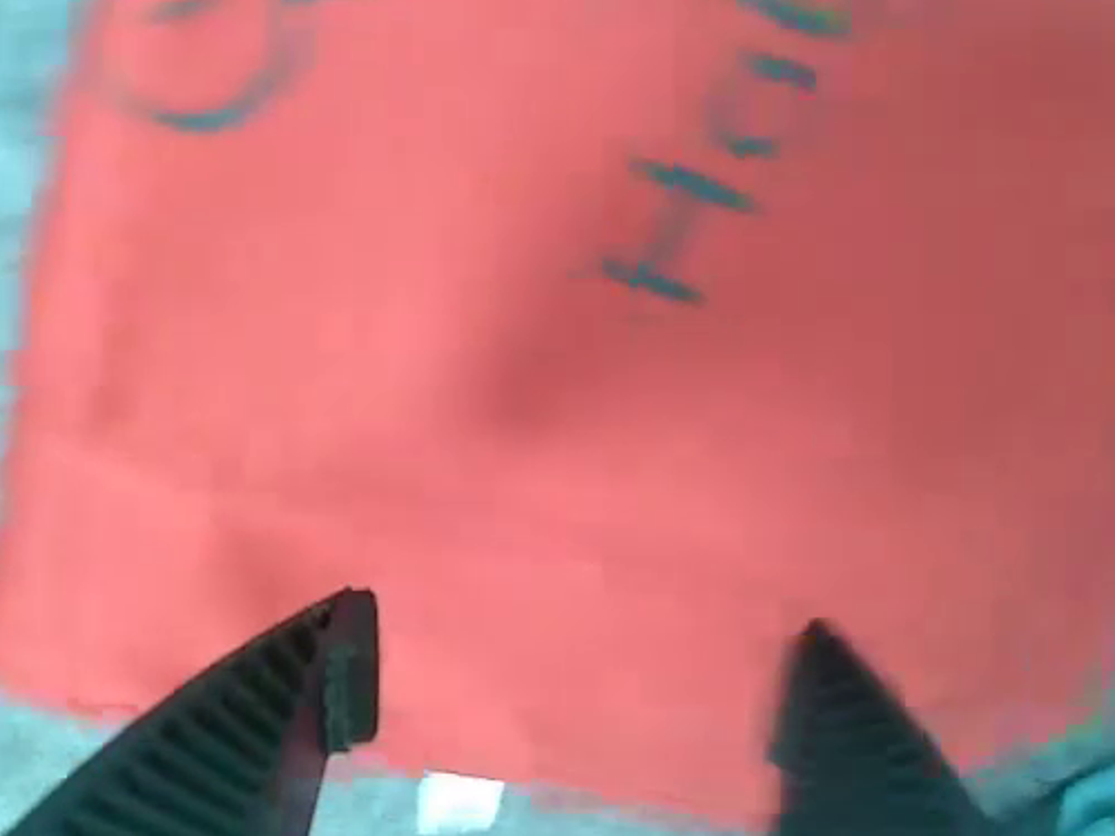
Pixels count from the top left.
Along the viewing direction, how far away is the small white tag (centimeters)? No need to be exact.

Depth: 20cm.

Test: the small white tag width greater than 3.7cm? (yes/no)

no

